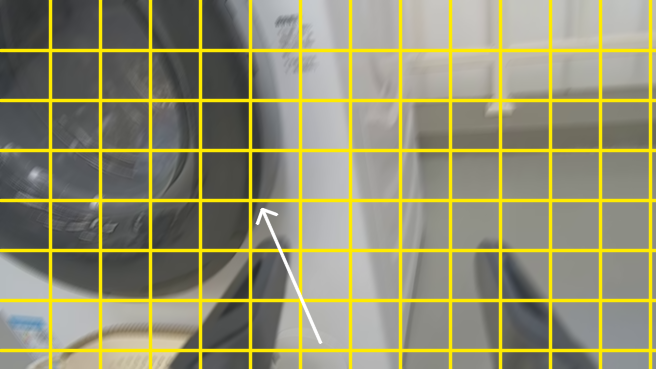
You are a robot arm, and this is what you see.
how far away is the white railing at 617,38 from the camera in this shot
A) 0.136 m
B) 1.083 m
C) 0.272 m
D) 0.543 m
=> B
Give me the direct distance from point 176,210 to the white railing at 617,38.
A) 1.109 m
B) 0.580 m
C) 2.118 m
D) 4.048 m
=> A
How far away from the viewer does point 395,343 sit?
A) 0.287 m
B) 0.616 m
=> B
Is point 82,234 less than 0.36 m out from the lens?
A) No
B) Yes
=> A
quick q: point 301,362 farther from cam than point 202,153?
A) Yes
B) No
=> A
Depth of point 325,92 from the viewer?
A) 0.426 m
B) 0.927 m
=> A
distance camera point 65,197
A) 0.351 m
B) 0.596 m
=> B
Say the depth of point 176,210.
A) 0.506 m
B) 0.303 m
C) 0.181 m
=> A
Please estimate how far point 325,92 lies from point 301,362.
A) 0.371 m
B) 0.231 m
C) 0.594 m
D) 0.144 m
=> A
